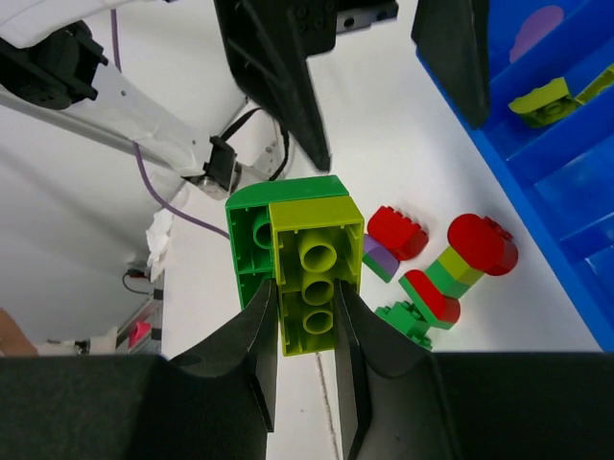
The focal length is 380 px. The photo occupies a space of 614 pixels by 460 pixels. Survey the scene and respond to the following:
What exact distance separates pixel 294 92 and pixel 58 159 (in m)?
1.105

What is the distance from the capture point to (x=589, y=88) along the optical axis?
12.27 inches

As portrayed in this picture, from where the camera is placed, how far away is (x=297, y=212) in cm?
13.3

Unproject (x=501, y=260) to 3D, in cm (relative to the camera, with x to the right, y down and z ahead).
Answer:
(16.5, 2.2, 33.0)

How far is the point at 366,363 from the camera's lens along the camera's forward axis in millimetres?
73

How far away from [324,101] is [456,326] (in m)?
0.452

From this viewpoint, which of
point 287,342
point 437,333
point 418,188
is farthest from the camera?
point 418,188

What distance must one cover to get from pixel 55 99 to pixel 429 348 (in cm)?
47.1

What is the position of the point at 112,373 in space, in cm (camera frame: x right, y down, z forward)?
(-1.8, 1.2, 3.3)

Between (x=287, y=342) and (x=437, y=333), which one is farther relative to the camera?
(x=437, y=333)

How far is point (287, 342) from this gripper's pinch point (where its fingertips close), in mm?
24

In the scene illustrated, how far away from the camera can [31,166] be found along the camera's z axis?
1.013m

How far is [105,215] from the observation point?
122.1 centimetres

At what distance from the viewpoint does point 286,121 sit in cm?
18.1

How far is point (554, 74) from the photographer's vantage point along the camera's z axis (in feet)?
1.150

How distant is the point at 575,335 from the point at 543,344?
0.025 metres

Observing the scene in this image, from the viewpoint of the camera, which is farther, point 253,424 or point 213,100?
point 213,100

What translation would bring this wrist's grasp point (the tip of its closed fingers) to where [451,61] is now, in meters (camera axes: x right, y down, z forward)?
(0.070, -0.107, 0.035)

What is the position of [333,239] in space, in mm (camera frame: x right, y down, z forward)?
(7, 2, 140)

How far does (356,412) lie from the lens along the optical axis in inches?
3.04

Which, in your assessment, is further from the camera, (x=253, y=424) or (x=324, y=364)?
(x=324, y=364)

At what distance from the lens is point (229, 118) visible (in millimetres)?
975

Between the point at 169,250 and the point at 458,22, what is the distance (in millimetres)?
984

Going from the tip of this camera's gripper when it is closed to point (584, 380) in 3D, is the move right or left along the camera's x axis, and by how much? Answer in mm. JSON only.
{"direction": "right", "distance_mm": 27}

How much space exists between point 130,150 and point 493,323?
2.927 feet

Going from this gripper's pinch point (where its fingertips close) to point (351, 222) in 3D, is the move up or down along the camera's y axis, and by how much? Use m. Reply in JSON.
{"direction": "up", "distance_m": 0.026}

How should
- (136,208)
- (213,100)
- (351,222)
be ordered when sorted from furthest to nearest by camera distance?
(136,208) → (213,100) → (351,222)
